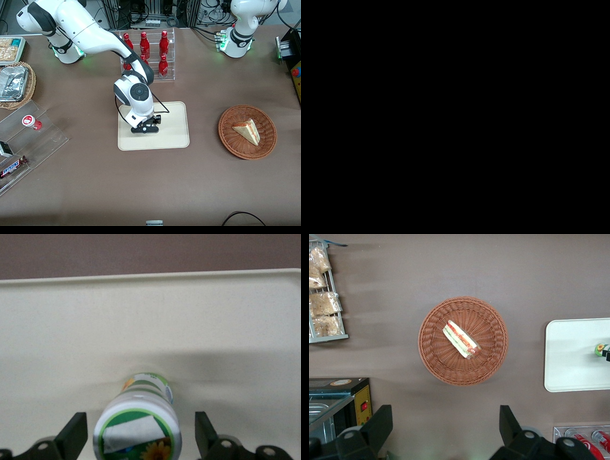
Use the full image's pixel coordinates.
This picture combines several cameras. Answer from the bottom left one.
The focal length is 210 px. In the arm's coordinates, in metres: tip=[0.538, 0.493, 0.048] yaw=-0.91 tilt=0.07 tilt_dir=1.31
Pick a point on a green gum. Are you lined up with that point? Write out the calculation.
Green gum: at (140, 429)
Where the gripper would land: (141, 415)
Error right in the picture: about 0.002 m
Error up in the picture: about 0.006 m, ignoring height (the point only appears below the landing spot because of the viewpoint)
Picture right, in the arm's axes = (cos(yaw), sin(yaw)) = (cos(-0.91), sin(-0.91)) = (0.614, -0.790)
Picture up, in the arm's axes = (-sin(yaw), cos(yaw)) = (0.790, 0.614)
Move = error right * picture right + error up * picture up = 0.002 * (0.614, -0.790) + 0.006 * (0.790, 0.614) = (0.006, 0.002) m
New position = tip + move = (0.538, 0.493) + (0.006, 0.002) = (0.544, 0.495) m
Distance to move = sqrt(0.006^2 + 0.002^2) = 0.006 m
Lined up (within 0.02 m)? 0.006 < 0.02, so yes
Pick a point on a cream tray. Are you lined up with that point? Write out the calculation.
Cream tray: at (222, 323)
Where the gripper would land: (141, 415)
Error right in the picture: about 0.073 m
Error up in the picture: about 0.069 m
Picture right, in the arm's axes = (cos(yaw), sin(yaw)) = (cos(-0.91), sin(-0.91)) = (0.614, -0.790)
Picture up, in the arm's axes = (-sin(yaw), cos(yaw)) = (0.790, 0.614)
Move = error right * picture right + error up * picture up = 0.073 * (0.614, -0.790) + 0.069 * (0.790, 0.614) = (0.099, -0.015) m
New position = tip + move = (0.538, 0.493) + (0.099, -0.015) = (0.637, 0.478) m
Distance to move = sqrt(0.099^2 + (-0.015)^2) = 0.100 m
Lined up (within 0.02 m)? 0.100 >= 0.02, so no
